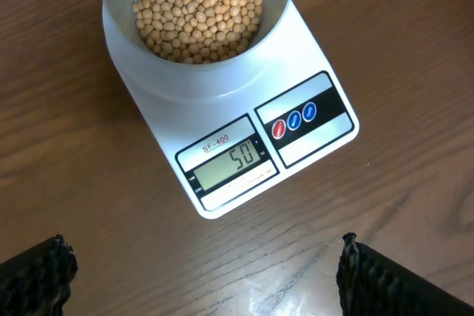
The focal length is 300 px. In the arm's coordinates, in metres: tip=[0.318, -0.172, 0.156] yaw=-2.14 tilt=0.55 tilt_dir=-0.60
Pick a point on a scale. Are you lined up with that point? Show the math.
Scale: at (249, 117)
Going straight down, the gripper lands at: (204, 211)
Offset right in the picture ≈ 0.036 m
Offset up in the picture ≈ 0.075 m
Picture right, in the arm's axes = (cos(yaw), sin(yaw)) = (cos(-2.14), sin(-2.14)) = (-0.539, -0.842)
Picture up, in the arm's axes = (-sin(yaw), cos(yaw)) = (0.842, -0.539)
Move = offset right × picture right + offset up × picture up = 0.036 × (-0.539, -0.842) + 0.075 × (0.842, -0.539) = (0.044, -0.071) m
New position = tip + move = (0.318, -0.172) + (0.044, -0.071) = (0.362, -0.243) m
Length of the move = √(0.044² + (-0.071)²) = 0.084 m
Lined up (within 0.02 m)? 0.084 ≥ 0.02, so no
